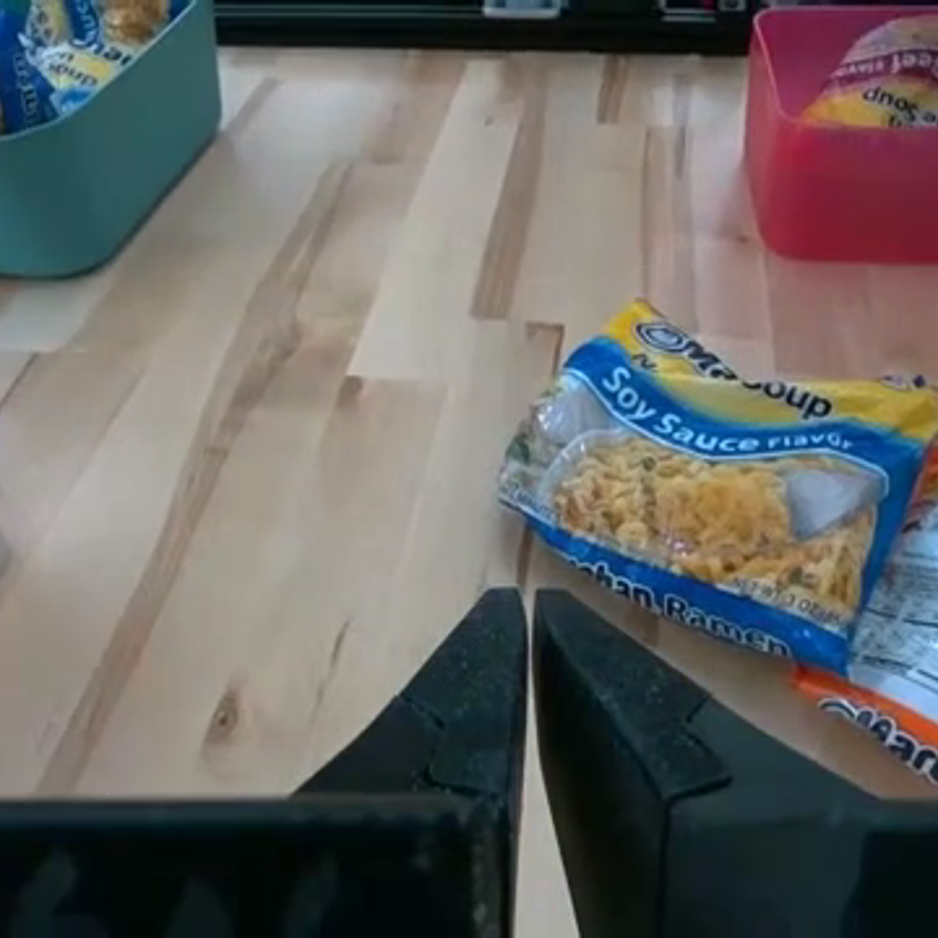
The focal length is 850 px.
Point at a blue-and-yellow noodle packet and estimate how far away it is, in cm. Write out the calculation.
Position in the image: (712, 483)
Edge pixels: (541, 399), (893, 537)
Apparent size = sqrt((893 - 541)^2 + (537 - 399)^2) = 378 px
Real size ≈ 11.6 cm
Distance from the camera = focal length * real size / apparent size = 850 * 11.6 / 378 = 26.1 cm
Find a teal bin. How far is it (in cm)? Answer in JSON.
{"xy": [40, 196], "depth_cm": 36.8}
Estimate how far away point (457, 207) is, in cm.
43.6
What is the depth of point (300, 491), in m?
0.314
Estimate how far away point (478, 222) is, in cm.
42.4
